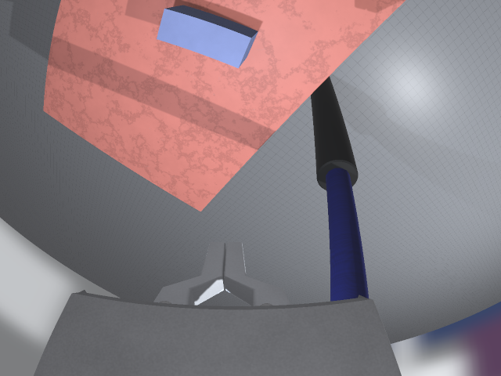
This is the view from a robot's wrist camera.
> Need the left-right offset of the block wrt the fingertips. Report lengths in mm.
left by 44
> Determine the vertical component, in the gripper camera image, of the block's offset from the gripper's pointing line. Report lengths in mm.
up by 126
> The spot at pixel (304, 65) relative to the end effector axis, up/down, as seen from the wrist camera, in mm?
up by 79
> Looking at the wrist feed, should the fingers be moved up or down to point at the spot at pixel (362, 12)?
up
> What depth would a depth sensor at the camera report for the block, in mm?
319
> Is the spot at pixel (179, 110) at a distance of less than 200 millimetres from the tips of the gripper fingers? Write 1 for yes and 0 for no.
0
